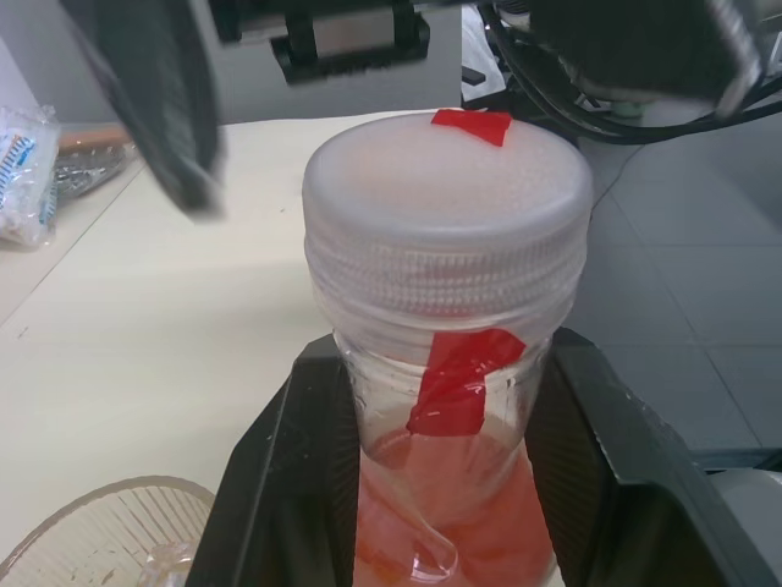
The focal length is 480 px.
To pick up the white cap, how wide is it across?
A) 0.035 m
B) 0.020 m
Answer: A
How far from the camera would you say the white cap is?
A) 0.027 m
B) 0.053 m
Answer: B
